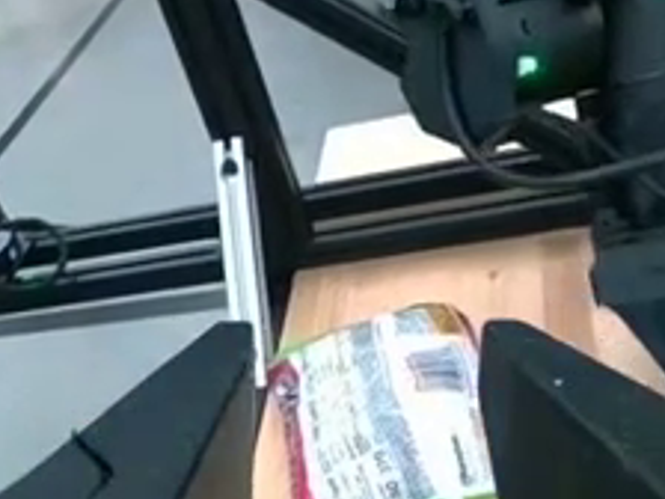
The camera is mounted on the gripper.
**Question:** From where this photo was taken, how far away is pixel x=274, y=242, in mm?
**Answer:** 626 mm

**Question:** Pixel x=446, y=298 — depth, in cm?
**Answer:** 58.3 cm

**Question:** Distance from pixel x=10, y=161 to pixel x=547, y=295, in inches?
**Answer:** 102.1 in

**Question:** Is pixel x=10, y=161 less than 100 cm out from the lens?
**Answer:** no

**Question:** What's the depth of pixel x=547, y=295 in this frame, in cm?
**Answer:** 56.2 cm

